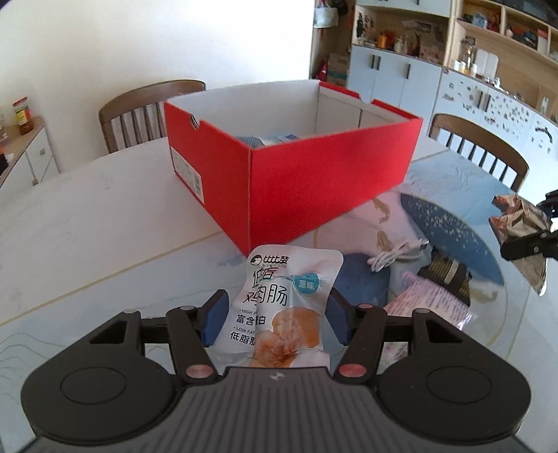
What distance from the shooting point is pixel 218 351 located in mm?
136

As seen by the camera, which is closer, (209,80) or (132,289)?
(132,289)

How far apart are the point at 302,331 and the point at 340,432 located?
0.093m

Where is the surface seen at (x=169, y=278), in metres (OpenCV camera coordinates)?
(-0.095, 0.041, 0.217)

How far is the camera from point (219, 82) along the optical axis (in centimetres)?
100.7

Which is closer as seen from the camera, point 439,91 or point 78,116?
point 78,116

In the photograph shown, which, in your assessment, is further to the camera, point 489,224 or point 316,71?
point 316,71

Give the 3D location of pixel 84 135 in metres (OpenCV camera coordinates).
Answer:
(-0.777, -0.392, 0.795)

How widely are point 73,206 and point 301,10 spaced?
130.9 cm

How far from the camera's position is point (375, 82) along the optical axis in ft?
6.730

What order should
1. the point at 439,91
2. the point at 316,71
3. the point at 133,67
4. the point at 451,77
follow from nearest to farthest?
the point at 133,67 → the point at 451,77 → the point at 439,91 → the point at 316,71

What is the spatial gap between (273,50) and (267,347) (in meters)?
1.297

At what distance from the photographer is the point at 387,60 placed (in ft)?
6.038

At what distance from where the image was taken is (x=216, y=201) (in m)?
0.250

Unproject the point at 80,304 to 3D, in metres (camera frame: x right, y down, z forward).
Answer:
(-0.179, 0.066, 0.183)

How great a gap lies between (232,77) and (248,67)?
0.304ft

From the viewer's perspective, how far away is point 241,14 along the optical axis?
83.3 centimetres

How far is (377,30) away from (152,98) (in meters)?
2.524

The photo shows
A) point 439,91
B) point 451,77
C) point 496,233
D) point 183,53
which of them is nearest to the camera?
point 496,233

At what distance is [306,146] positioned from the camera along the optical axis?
0.187 m

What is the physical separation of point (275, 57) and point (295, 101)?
0.907m

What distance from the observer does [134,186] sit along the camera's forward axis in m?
0.325

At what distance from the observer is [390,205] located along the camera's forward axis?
31.7 centimetres
